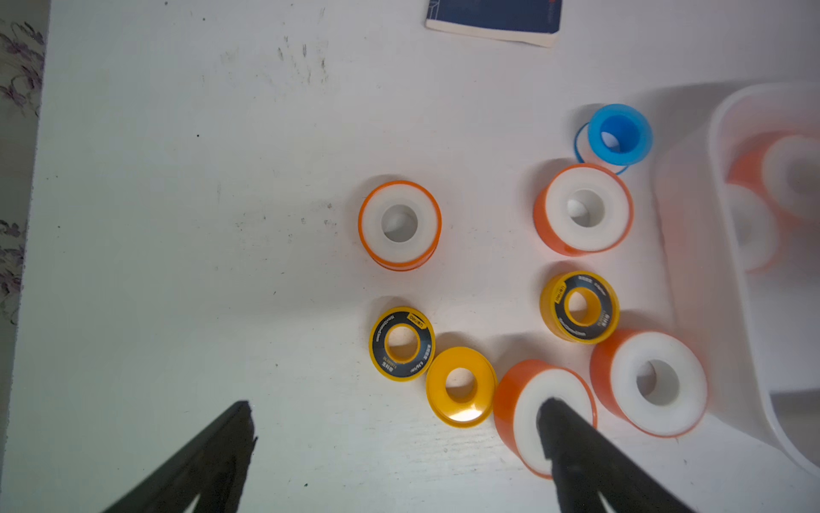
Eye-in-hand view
### A person faces the camera. To push the blue roll at (x=622, y=128) toward the yellow roll at (x=437, y=386), which way should they slide it, their left or right? Format: JSON
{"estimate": "right"}

### If the yellow roll at (x=437, y=386) were pushed straight toward the blue roll at (x=622, y=128), which way would it move from the camera's view, left or right? Format: JSON
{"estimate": "right"}

